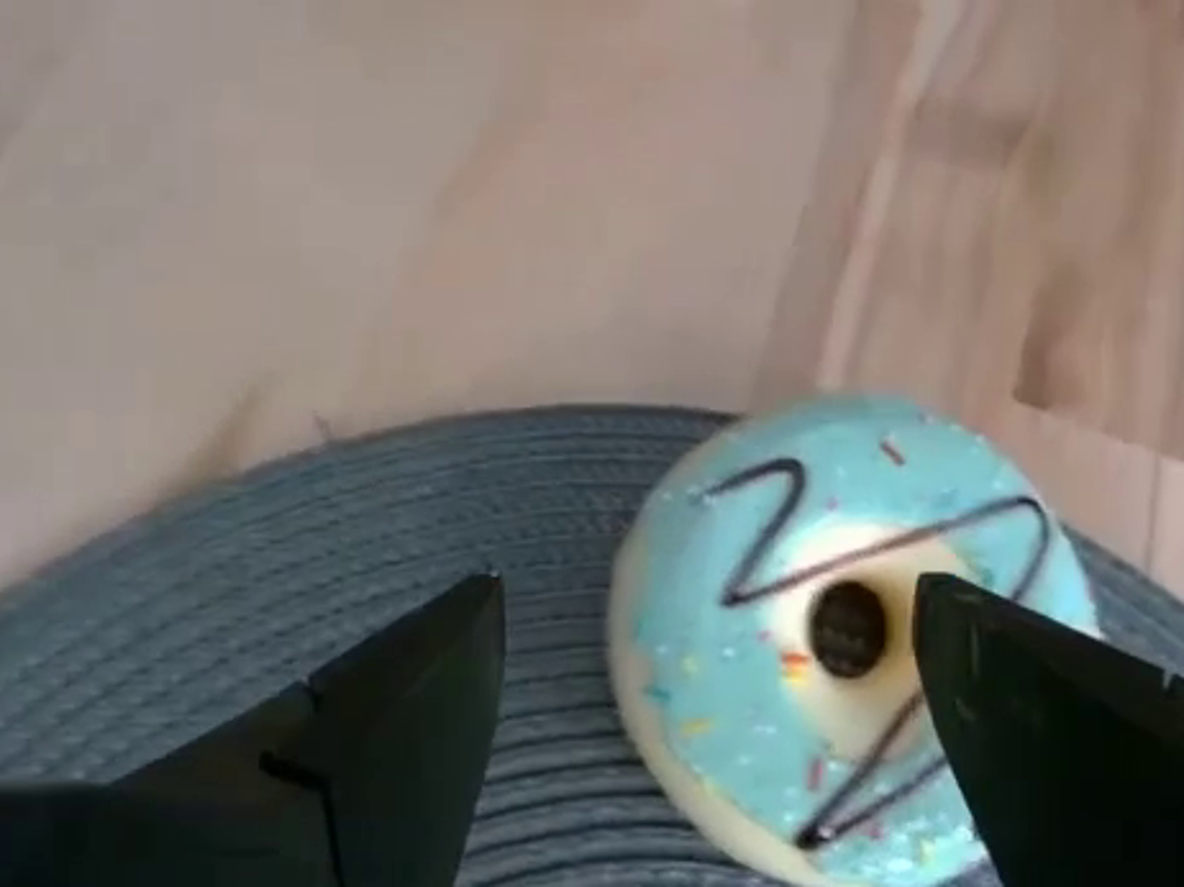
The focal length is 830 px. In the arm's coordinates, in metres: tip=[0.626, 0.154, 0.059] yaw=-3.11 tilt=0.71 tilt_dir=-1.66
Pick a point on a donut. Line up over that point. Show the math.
Donut: at (836, 639)
Going straight down, the gripper lands at: (691, 637)
Error right in the image ≈ 0.024 m
Error up in the image ≈ 0.000 m
Image right, in the arm's axes = (cos(yaw), sin(yaw)) = (cos(-3.11), sin(-3.11)) = (-1.000, -0.032)
Image up, in the arm's axes = (-sin(yaw), cos(yaw)) = (0.032, -1.000)
Move = error right × image right + error up × image up = 0.024 × (-1.000, -0.032) + 0.000 × (0.032, -1.000) = (-0.024, -0.001) m
Goal = tip + move = (0.626, 0.154) + (-0.024, -0.001) = (0.602, 0.153) m
Length of the move = √((-0.024)² + (-0.001)²) = 0.024 m
Lined up before the move (within 0.02 m)? 0.024 ≥ 0.02, so no
